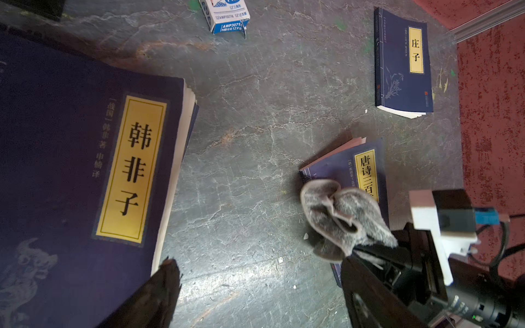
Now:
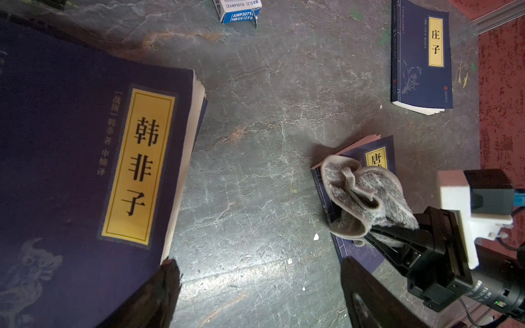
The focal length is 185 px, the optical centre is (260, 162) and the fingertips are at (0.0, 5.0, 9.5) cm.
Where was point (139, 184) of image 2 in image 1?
[132, 185]
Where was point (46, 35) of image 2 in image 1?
[43, 46]
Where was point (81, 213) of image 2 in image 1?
[76, 214]
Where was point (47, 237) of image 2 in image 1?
[43, 237]
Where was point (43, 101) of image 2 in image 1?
[41, 107]
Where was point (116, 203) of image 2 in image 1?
[110, 204]
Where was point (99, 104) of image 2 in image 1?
[94, 110]
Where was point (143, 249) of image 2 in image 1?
[137, 247]
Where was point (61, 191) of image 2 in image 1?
[58, 193]
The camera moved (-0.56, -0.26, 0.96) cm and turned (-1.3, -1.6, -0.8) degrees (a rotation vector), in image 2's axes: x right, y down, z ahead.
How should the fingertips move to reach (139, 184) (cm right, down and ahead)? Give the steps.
Match in image 1: (132, 185)
Lens distortion: small
With the camera's turn undone = (132, 185) rotated by (1.3, 1.6, 0.8) degrees = (140, 179)
Shift in y = 179 - 184 = -5 px, too small to triangulate
Depth by eye ≈ 12.1 cm
Right of the camera ≈ -8.0 cm
Down from the camera ≈ 1.3 cm
Offset = (right, down, depth) - fingertips = (-8.0, 1.3, 12.1) - (0.0, 5.0, 9.5) = (-8.0, -3.7, 2.6) cm
Is that point where the fingertips would close? no
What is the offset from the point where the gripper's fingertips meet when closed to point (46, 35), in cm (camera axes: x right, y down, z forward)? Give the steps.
Match in image 1: (43, 46)
Lens distortion: small
With the camera's turn undone = (43, 46) rotated by (1.3, 1.6, 0.8) degrees = (54, 41)
Shift in x = 54 - 46 = 8 px, too small to triangulate
Depth by eye ≈ 11.7 cm
Right of the camera ≈ -13.6 cm
Down from the camera ≈ -7.6 cm
Offset = (right, down, depth) - fingertips = (-13.6, -7.6, 11.7) - (0.0, 5.0, 9.5) = (-13.6, -12.6, 2.2) cm
Is that point where the fingertips would close? no
